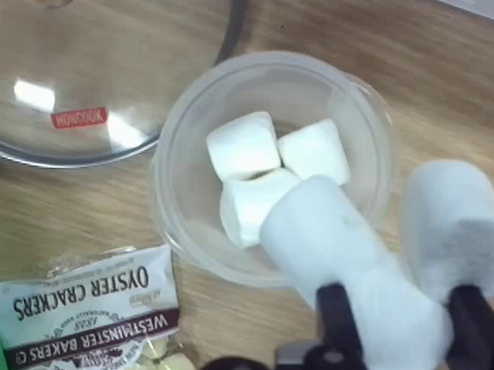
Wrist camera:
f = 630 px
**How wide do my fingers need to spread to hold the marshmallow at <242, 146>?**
2.7 cm

